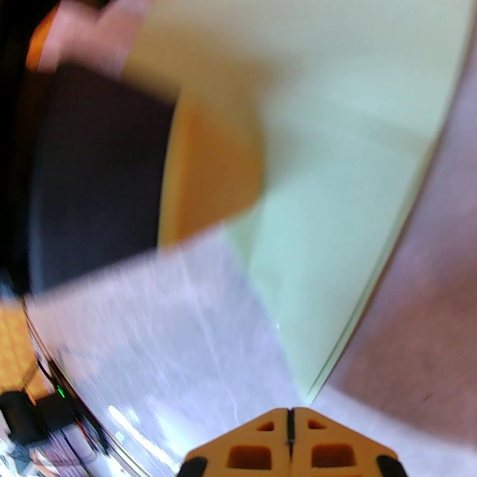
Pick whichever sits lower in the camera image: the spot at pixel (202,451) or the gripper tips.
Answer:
In the camera image, the spot at pixel (202,451) appears lower than the gripper tips.
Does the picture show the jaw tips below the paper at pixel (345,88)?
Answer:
Yes.
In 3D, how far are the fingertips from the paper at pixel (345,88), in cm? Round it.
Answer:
Right now, the paper at pixel (345,88) is 10 centimetres from the gripper tips.
